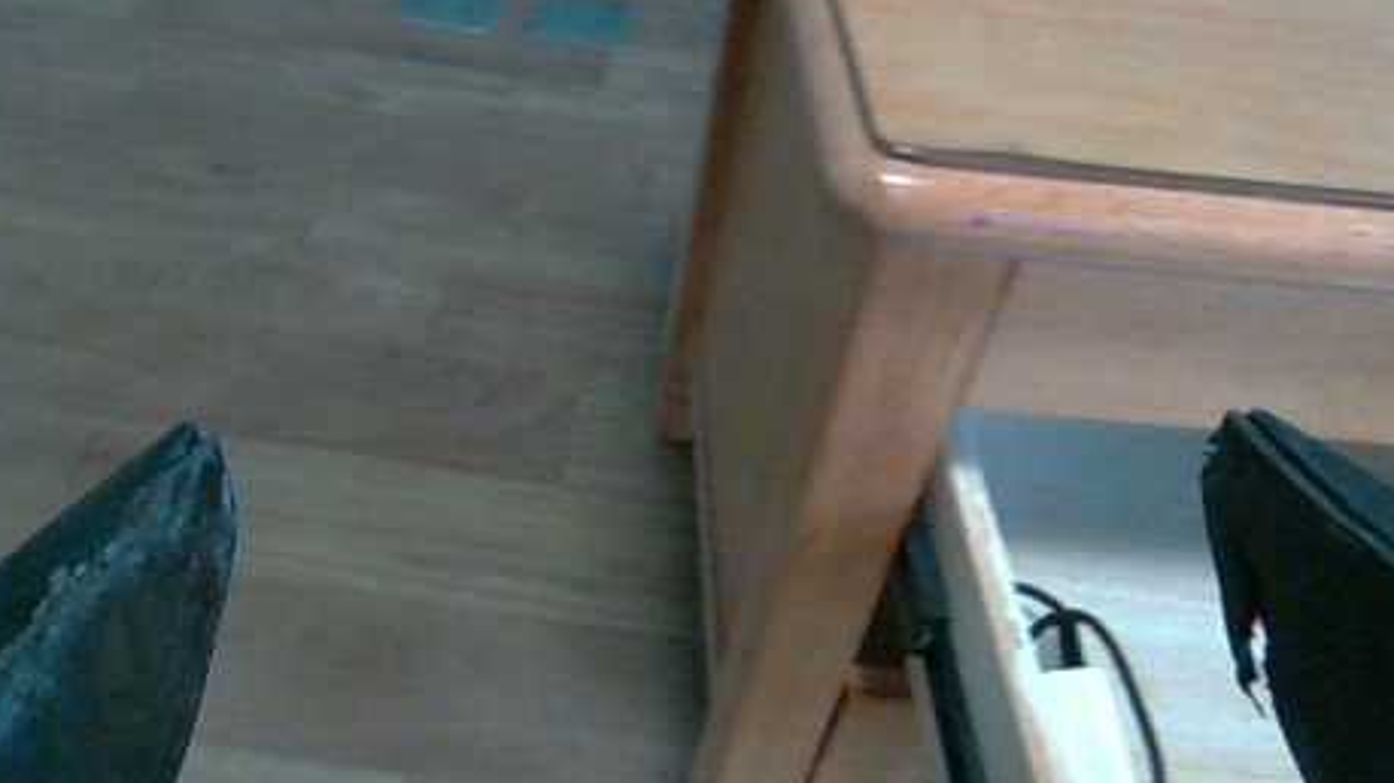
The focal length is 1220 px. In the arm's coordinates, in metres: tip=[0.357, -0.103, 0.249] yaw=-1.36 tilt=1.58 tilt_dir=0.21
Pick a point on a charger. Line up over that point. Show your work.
Charger: at (1097, 763)
Going straight down, the gripper lands: below the image
Error right in the image ≈ 0.167 m
Error up in the image ≈ 0.150 m
Image right, in the arm's axes = (cos(yaw), sin(yaw)) = (cos(-1.36), sin(-1.36)) = (0.209, -0.978)
Image up, in the arm's axes = (-sin(yaw), cos(yaw)) = (0.978, 0.209)
Move = error right × image right + error up × image up = 0.167 × (0.209, -0.978) + 0.150 × (0.978, 0.209) = (0.182, -0.132) m
Goal = tip + move = (0.357, -0.103) + (0.182, -0.132) = (0.539, -0.235) m
Length of the move = √(0.182² + (-0.132)²) = 0.225 m
Lined up already (within 0.02 m)? 0.225 ≥ 0.02, so no
